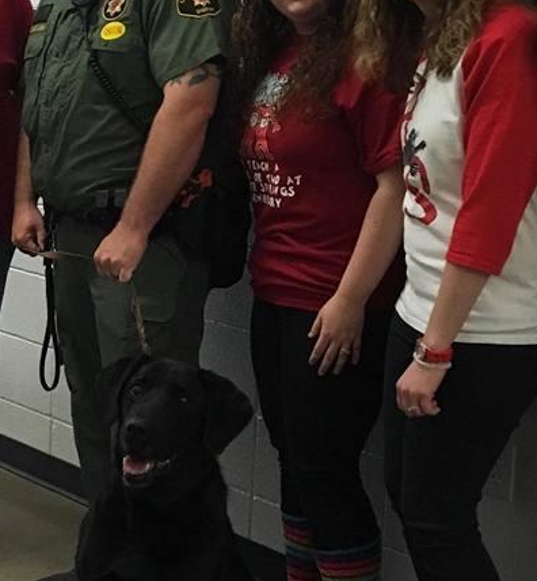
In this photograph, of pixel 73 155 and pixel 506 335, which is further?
pixel 73 155

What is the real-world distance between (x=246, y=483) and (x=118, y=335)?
644 millimetres

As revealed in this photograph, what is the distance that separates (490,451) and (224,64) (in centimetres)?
86

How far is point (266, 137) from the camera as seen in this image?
2187mm

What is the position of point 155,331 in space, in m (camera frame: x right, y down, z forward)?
(-0.22, 0.08, 2.31)

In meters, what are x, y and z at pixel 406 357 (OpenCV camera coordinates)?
(0.22, 0.11, 1.99)

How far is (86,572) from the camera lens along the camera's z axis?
6.60 feet

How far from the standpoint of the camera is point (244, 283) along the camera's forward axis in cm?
273

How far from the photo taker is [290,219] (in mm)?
2215

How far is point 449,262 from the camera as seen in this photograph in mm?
1820

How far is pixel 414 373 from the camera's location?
1880mm

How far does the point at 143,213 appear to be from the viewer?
2211 mm

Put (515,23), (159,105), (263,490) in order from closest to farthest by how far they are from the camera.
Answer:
(515,23) → (159,105) → (263,490)

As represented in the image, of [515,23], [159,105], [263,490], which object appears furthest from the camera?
[263,490]

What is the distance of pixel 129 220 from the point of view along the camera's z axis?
7.30 feet

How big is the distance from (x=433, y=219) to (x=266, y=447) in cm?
98

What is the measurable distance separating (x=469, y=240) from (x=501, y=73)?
0.25 meters

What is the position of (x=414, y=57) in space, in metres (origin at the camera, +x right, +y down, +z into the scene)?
(0.24, -0.39, 2.02)

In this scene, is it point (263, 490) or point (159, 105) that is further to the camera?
point (263, 490)

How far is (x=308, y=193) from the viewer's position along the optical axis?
85.7 inches

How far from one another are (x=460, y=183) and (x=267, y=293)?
53 cm

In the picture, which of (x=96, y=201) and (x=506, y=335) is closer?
(x=506, y=335)

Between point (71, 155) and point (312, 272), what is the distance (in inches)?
21.1
